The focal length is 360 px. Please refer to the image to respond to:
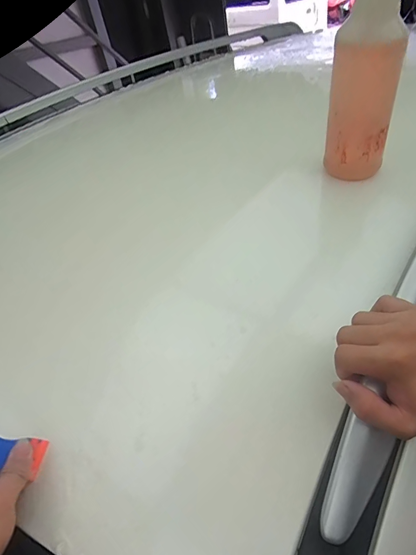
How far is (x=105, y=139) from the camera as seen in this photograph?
1.168 metres

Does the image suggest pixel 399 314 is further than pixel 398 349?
Yes

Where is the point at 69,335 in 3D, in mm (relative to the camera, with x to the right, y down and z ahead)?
(-422, 205, 1190)

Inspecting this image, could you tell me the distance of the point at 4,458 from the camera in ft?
1.128

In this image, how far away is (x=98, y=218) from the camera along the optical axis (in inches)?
47.83

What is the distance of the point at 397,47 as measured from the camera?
448mm

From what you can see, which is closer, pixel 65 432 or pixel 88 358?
pixel 65 432

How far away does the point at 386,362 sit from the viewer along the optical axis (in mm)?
258

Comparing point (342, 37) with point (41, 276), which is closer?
point (342, 37)

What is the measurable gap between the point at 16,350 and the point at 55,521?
0.876m

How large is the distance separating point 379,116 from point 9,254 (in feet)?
3.335

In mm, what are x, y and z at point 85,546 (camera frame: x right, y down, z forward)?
(-109, 246, 308)

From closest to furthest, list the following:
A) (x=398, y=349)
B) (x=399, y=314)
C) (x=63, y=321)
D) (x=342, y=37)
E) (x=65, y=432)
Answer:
(x=398, y=349)
(x=399, y=314)
(x=342, y=37)
(x=65, y=432)
(x=63, y=321)

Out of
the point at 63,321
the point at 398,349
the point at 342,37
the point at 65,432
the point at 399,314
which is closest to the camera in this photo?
the point at 398,349

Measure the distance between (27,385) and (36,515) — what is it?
0.838 meters

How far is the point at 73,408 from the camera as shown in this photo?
3.721 ft

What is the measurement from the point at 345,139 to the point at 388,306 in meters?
0.288

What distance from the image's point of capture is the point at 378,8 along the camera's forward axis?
1.413 ft

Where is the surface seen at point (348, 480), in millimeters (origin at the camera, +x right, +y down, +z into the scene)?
(120, 174, 271)

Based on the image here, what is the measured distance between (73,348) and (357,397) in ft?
3.516

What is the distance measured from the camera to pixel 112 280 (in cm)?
122.4

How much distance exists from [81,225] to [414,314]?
1.071m

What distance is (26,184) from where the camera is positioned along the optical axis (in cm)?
113.0
